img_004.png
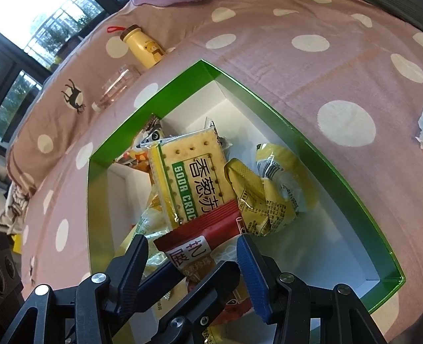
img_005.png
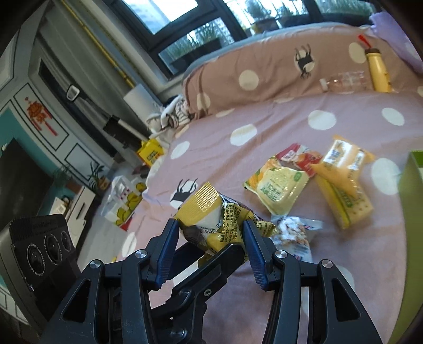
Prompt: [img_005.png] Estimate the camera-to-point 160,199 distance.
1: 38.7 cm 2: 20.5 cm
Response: 1

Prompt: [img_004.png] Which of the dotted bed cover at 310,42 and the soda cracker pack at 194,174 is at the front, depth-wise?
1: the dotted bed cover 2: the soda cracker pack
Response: 2

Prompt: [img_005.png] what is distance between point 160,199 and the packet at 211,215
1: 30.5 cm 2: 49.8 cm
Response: 1

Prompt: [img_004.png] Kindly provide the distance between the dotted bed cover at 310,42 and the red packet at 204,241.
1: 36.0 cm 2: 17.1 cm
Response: 1

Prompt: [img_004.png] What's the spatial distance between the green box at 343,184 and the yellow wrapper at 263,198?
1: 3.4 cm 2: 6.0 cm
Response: 2

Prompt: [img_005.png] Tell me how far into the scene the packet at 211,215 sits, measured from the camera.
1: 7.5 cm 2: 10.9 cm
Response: 2

